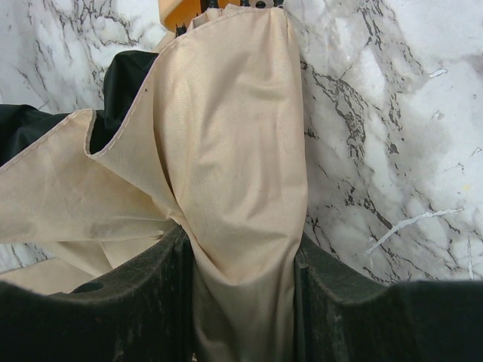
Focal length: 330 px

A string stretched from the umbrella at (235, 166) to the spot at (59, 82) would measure 6in.
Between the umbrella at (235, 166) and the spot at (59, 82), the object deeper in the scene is the spot at (59, 82).
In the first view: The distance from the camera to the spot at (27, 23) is 8in.
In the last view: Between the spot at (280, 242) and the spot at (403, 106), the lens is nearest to the spot at (280, 242).
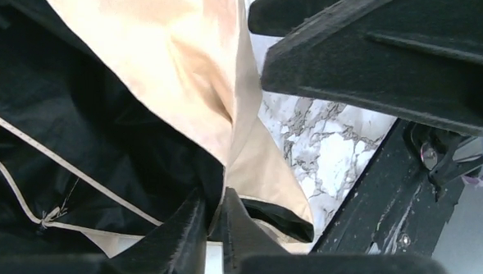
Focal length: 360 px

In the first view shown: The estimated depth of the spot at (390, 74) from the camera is 5in.
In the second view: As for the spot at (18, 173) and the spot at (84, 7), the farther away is the spot at (18, 173).
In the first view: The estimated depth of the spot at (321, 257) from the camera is 4in.
